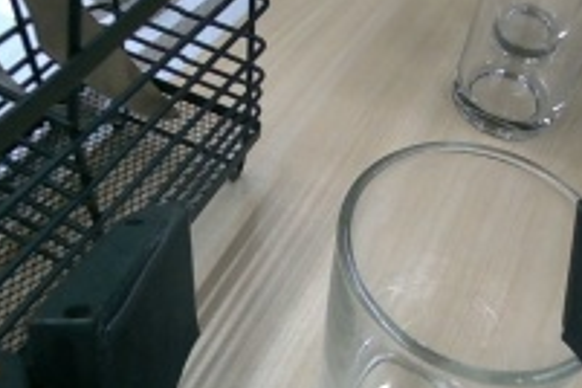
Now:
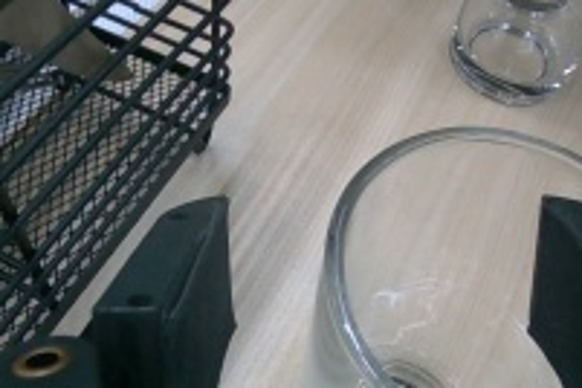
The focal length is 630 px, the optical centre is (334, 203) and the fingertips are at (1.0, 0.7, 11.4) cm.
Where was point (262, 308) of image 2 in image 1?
[287, 310]
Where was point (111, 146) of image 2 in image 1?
[162, 172]
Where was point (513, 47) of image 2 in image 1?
[509, 90]
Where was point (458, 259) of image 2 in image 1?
[459, 265]
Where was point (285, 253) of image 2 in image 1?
[307, 265]
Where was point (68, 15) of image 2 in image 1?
[136, 70]
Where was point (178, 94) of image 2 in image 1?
[217, 129]
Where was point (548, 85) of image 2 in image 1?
[540, 121]
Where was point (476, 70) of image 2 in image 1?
[476, 111]
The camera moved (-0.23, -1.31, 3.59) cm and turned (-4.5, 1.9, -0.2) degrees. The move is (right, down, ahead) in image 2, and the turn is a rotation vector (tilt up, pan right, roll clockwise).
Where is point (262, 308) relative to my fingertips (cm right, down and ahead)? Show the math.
In image 1: (287, 310)
Lens distortion: small
Corrected for the turn = (287, 310) rotated by (4.5, -1.9, 0.2) degrees = (266, 260)
Parallax in y = 260 − 308 = -48 px
Pixels from centre = 260 − 203 = 57 px
Depth = (focal length × move down − pixels from centre × move ahead) / parallax = (630 × (-1.31) − 57 × 3.59) / (-48) = (-825.3 − 204.63) / (-48) = -1029.93 / (-48) = 21.5 cm
Right of the camera = (x − centre x) × depth / focal length = (262 − 334) × 21.5 / 630 = -2.5 cm
Down from the camera = (y − centre y) × depth / focal length = (308 − 203) × 21.5 / 630 = 3.6 cm
From the fingertips = (right, down, depth) − fingertips = (-2.5, 3.6, 21.5) − (1.0, 0.7, 11.4) = (-3.5, 2.9, 10.1) cm
Would closing now pinch that exact spot? no
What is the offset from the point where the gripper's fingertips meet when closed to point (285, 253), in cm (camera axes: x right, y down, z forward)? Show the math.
In image 1: (307, 265)
Lens distortion: small
Corrected for the turn = (307, 265) rotated by (4.5, -1.9, 0.2) degrees = (286, 215)
Parallax in y = 215 − 253 = -38 px
Pixels from centre = 215 − 203 = 12 px
Depth = (focal length × move down − pixels from centre × move ahead) / parallax = (630 × (-1.31) − 12 × 3.59) / (-38) = (-825.3 − 43.08) / (-38) = -868.38 / (-38) = 22.9 cm
Right of the camera = (x − centre x) × depth / focal length = (285 − 334) × 22.9 / 630 = -1.8 cm
Down from the camera = (y − centre y) × depth / focal length = (253 − 203) × 22.9 / 630 = 1.8 cm
From the fingertips = (right, down, depth) − fingertips = (-1.8, 1.8, 22.9) − (1.0, 0.7, 11.4) = (-2.8, 1.1, 11.5) cm
Would closing now pinch that exact spot? no
